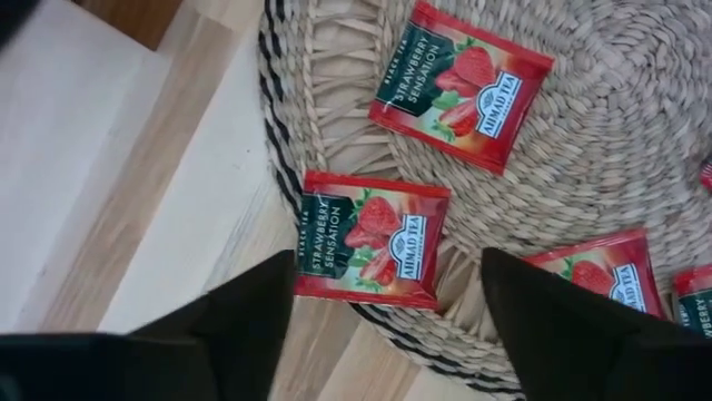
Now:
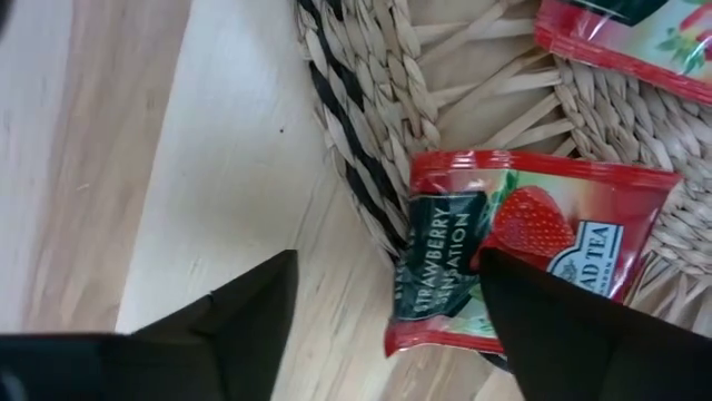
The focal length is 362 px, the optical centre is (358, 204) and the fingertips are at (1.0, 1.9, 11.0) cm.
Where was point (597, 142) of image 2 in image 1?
[411, 174]
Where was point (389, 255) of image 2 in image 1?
[295, 224]
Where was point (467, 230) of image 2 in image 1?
[340, 218]
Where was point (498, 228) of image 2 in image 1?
[361, 220]
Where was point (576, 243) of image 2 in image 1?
[402, 226]
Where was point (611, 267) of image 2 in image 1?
[422, 240]
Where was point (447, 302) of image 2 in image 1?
[333, 267]
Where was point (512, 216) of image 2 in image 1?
[368, 213]
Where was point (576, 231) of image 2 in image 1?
[402, 220]
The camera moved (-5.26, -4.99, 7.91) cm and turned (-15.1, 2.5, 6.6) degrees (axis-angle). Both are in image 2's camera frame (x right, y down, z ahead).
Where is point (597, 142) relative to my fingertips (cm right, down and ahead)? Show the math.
In image 1: (411, 174)
Lens distortion: small
Corrected for the turn = (411, 174) rotated by (15.1, -2.5, -6.6) degrees = (388, 69)
Shift in x = 388 - 597 = -209 px
Pixels from centre = 388 - 358 = 30 px
Depth = (focal length * move right - pixels from centre * move ahead) / shift = (362 * (-5.26) - 30 * 7.91) / (-209) = (-1904.12 - 237.3) / (-209) = -2141.42 / (-209) = 10.2 cm
Right of the camera = (x - centre x) * depth / focal length = (597 - 358) * 10.2 / 362 = 6.7 cm
Down from the camera = (y - centre y) * depth / focal length = (142 - 204) * 10.2 / 362 = -1.7 cm
Offset = (right, down, depth) - fingertips = (6.7, -1.7, 10.2) - (1.0, 1.9, 11.0) = (5.7, -3.6, -0.8) cm
Is that point where the fingertips would close? no
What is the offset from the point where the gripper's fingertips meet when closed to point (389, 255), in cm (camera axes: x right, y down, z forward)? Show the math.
In image 1: (295, 224)
Lens distortion: small
Corrected for the turn = (295, 224) rotated by (15.1, -2.5, -6.6) degrees = (274, 136)
Shift in y = 136 - 255 = -119 px
Pixels from centre = 136 - 204 = -68 px
Depth = (focal length * move down - pixels from centre * move ahead) / shift = (362 * (-4.99) - (-68) * 7.91) / (-119) = (-1806.38 - (-537.88)) / (-119) = -1268.5 / (-119) = 10.7 cm
Right of the camera = (x - centre x) * depth / focal length = (389 - 358) * 10.7 / 362 = 0.9 cm
Down from the camera = (y - centre y) * depth / focal length = (255 - 204) * 10.7 / 362 = 1.5 cm
Offset = (right, down, depth) - fingertips = (0.9, 1.5, 10.7) - (1.0, 1.9, 11.0) = (-0.1, -0.4, -0.3) cm
Is that point where the fingertips would close? yes
